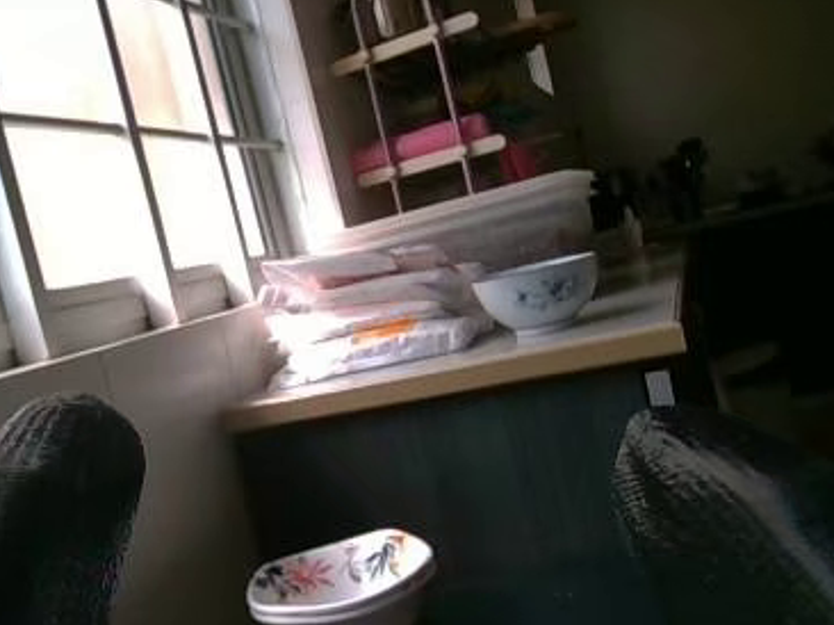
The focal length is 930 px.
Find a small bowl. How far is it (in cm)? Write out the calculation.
Location: (536, 297)
Opposite edges: (489, 311), (595, 284)
Size in the image = sqrt((595 - 489)**2 + (311 - 284)**2) = 109 px
Real size ~ 9.5 cm
Depth = focal length * real size / size in the image = 930 * 9.5 / 109 = 81.1 cm
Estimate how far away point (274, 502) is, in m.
0.85
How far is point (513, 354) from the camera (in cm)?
76.4
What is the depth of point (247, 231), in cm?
112.8
